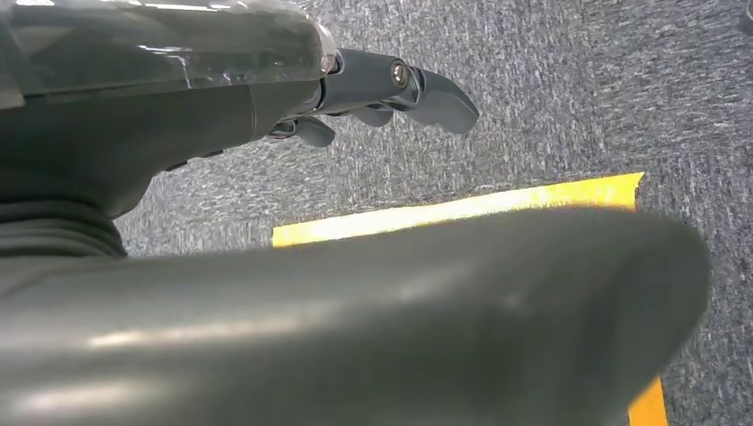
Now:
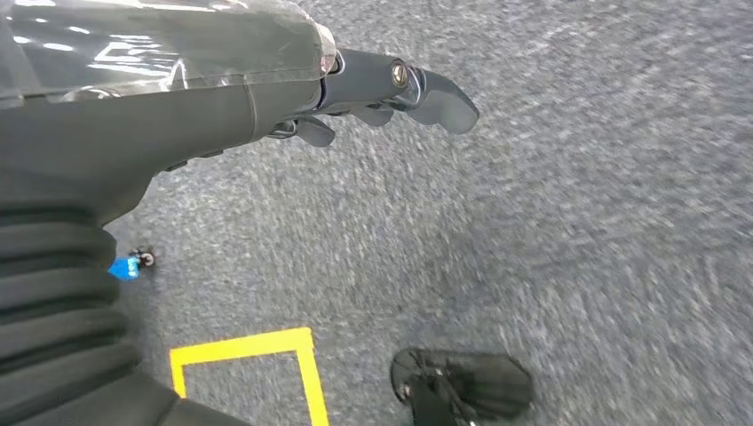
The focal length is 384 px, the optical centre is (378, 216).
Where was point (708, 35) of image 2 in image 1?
out of view
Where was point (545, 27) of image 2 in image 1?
out of view
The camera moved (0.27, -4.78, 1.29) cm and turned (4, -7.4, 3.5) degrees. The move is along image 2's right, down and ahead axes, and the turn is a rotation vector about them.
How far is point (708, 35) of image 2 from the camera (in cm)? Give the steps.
Same point in image 1: out of view, so can't triangulate
Depth ≈ 34.0 cm
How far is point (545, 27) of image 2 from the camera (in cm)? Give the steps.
Same point in image 1: out of view, so can't triangulate
Depth ≈ 40.1 cm
